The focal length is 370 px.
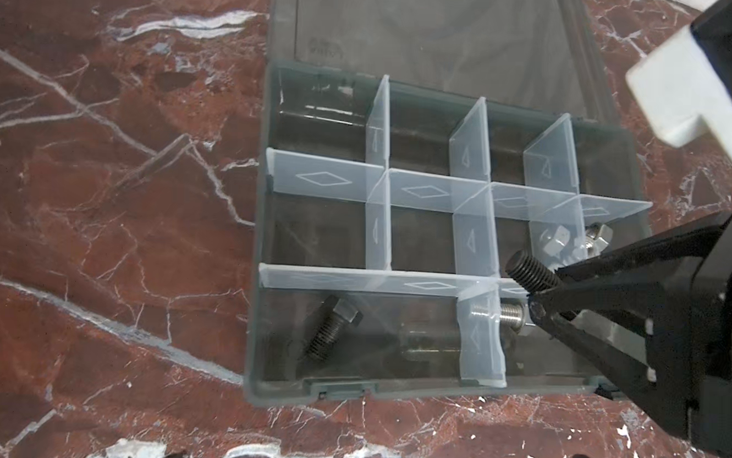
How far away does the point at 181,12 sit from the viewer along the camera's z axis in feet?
0.985

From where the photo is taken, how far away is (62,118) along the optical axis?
0.842ft

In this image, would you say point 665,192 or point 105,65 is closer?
point 105,65

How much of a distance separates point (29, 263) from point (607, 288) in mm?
311

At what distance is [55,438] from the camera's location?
0.667 ft

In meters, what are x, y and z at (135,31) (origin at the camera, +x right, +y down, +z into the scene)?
(-0.164, -0.130, 0.287)

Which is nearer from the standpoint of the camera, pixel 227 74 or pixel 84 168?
pixel 84 168

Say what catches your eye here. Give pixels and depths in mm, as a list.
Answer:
- dark grey organizer case (369, 384): 207 mm
- red marble desk (27, 225): 233 mm

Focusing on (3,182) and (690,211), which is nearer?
(3,182)

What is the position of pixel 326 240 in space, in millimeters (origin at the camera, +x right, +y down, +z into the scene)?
(-28, 9, 273)

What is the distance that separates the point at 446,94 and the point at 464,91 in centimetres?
7.5

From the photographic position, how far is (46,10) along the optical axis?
0.276 metres

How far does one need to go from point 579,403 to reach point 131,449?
1.046ft

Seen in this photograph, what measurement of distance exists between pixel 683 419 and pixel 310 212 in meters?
0.231

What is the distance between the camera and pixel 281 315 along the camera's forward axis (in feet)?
0.814

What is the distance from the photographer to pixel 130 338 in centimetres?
22.6

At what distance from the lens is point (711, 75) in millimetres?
111

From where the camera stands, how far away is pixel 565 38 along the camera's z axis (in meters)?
0.396
